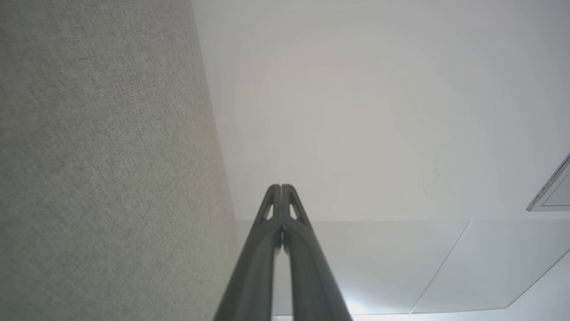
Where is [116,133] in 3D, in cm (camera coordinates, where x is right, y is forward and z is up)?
(-12.8, 16.1, 2.7)

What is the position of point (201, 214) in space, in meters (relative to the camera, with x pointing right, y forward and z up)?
(-0.121, 0.312, -0.064)

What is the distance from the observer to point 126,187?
0.558ft

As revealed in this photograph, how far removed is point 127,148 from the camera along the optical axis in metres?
0.172

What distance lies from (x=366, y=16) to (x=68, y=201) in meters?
0.524

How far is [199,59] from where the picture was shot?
333 millimetres

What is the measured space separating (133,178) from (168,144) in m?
0.065

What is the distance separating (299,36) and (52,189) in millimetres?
452

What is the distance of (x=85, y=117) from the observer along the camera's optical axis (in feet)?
0.443

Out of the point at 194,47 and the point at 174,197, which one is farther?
the point at 194,47

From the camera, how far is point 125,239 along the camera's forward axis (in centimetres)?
17.0

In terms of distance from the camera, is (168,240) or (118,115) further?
(168,240)

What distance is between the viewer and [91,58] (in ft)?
0.454

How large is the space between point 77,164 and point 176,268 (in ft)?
0.517

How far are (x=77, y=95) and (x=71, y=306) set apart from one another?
131 mm

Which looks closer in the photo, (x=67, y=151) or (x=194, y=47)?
(x=67, y=151)

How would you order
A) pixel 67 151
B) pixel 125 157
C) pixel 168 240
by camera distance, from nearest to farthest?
1. pixel 67 151
2. pixel 125 157
3. pixel 168 240

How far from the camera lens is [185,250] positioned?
0.864 feet

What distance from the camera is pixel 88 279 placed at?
0.139 meters

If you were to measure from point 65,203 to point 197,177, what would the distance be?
0.593ft

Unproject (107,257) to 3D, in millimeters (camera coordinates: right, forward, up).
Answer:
(-130, 154, -64)

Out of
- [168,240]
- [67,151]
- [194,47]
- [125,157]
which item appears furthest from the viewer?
[194,47]

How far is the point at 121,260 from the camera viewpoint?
0.166 meters
